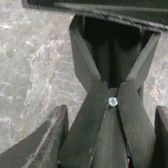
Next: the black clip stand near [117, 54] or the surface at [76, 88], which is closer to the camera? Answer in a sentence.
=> Looking at the black clip stand near [117, 54] and the surface at [76, 88], the camera sits closer to the black clip stand near [117, 54].
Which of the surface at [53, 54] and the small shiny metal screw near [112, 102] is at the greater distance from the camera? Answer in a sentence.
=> Between the surface at [53, 54] and the small shiny metal screw near [112, 102], the more distant from the lens is the surface at [53, 54].
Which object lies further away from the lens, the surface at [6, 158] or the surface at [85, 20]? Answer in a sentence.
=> Of the surface at [6, 158] and the surface at [85, 20], the camera is farther from the surface at [85, 20].
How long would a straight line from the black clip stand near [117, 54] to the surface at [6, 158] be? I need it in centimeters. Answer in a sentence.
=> A string stretched from the black clip stand near [117, 54] to the surface at [6, 158] would measure 8.7 centimeters.
